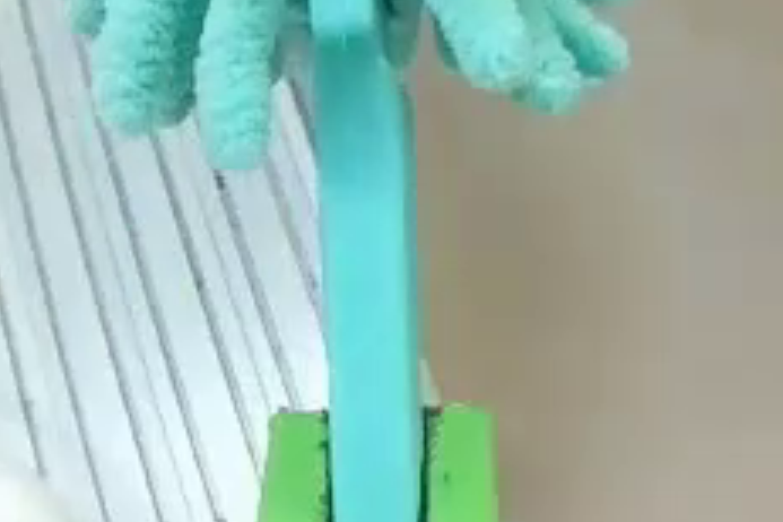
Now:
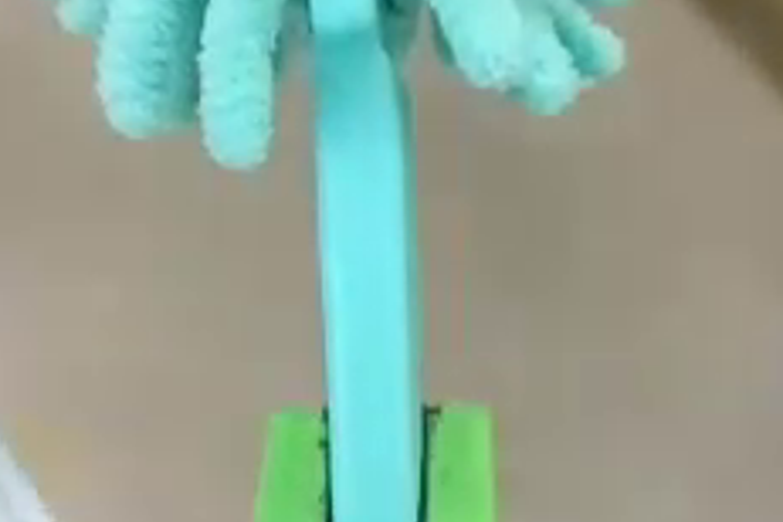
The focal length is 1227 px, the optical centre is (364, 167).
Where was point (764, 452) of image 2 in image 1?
out of view
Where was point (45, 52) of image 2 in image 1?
out of view
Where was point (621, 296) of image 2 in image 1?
out of view
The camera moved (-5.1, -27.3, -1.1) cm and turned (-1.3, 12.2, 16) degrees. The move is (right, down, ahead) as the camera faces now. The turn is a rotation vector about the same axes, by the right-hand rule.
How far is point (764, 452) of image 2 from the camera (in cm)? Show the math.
In image 1: out of view, so can't triangulate
Estimated depth: about 58.2 cm
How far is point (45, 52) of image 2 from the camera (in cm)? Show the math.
In image 1: out of view, so can't triangulate
Estimated depth: about 67.8 cm
